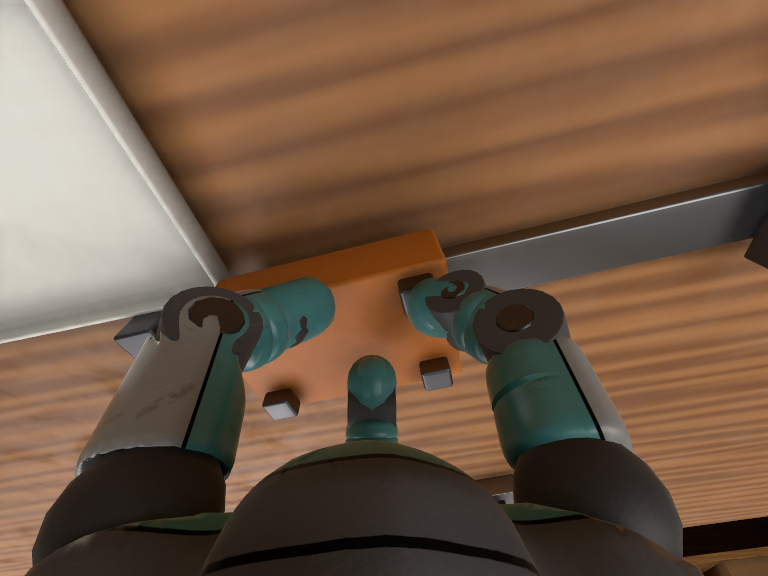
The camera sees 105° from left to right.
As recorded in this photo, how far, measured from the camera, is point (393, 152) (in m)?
0.145

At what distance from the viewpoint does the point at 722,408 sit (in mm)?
302

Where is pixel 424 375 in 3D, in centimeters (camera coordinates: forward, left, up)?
(15.5, -2.1, -4.6)

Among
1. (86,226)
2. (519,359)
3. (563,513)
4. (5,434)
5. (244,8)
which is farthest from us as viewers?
(5,434)

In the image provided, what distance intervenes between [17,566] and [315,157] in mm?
815

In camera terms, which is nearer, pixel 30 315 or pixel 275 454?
pixel 30 315

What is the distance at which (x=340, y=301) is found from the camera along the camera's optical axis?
0.136 m

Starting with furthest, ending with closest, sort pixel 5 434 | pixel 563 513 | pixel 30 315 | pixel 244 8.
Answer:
1. pixel 5 434
2. pixel 30 315
3. pixel 244 8
4. pixel 563 513

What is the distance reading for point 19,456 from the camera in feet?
0.938

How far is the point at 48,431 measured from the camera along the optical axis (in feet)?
0.869

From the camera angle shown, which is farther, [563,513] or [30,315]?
[30,315]

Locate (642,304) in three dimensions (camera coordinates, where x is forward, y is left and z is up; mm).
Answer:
(213, -185, -12)

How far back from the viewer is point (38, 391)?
23.3 centimetres

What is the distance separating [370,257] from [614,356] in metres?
0.233

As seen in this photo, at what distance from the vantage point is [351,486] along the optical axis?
2.7 cm

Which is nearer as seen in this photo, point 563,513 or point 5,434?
point 563,513

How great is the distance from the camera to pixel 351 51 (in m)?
0.122

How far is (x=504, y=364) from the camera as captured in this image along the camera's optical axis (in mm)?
70

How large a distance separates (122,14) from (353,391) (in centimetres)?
17.2

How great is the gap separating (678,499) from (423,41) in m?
0.687

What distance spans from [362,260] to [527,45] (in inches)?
4.48

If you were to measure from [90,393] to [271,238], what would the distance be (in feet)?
0.710

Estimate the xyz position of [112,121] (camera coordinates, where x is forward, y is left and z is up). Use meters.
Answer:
(0.117, 0.107, 0.066)
